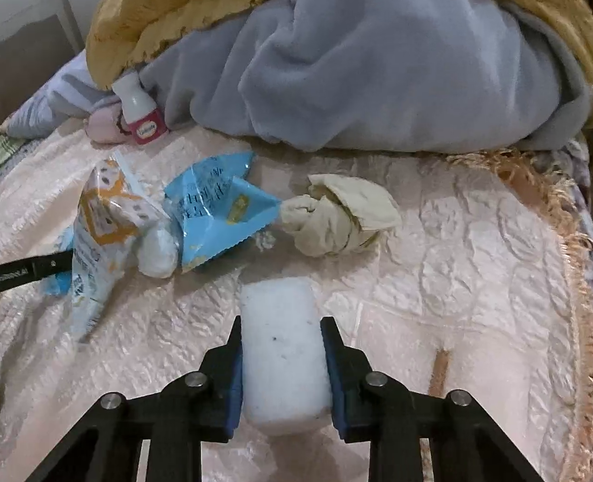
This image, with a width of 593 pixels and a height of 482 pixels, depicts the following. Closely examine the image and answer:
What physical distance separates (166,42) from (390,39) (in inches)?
9.80

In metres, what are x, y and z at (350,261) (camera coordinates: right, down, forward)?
(0.031, 0.011, 0.158)

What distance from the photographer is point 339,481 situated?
0.285ft

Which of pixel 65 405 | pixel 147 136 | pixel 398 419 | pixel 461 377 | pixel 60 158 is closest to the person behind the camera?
pixel 398 419

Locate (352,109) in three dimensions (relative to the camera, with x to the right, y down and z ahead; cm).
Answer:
(3.2, -7.4, 14.6)

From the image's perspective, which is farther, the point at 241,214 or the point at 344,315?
the point at 241,214

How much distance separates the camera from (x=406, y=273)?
0.14 metres

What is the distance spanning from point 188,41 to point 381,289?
0.881 feet

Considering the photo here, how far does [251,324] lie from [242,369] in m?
0.02

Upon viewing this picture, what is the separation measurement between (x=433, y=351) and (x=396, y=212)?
73mm

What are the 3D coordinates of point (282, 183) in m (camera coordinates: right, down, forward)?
(-0.010, -0.044, 0.215)

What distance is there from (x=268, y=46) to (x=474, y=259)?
0.17 meters

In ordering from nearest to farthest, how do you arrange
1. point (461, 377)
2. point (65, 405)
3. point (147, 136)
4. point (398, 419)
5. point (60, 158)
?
point (398, 419) < point (461, 377) < point (65, 405) < point (147, 136) < point (60, 158)

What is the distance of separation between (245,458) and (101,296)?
0.14 metres

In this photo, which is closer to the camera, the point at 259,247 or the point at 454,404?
the point at 454,404

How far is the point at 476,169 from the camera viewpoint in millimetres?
171

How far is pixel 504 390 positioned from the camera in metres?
0.09

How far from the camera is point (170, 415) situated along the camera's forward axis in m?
0.06

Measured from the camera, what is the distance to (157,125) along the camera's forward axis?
324 millimetres

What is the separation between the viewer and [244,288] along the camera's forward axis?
0.374 feet

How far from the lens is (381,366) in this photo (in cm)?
11.8

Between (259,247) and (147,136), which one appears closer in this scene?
(259,247)

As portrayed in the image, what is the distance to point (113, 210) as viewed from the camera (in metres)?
0.15
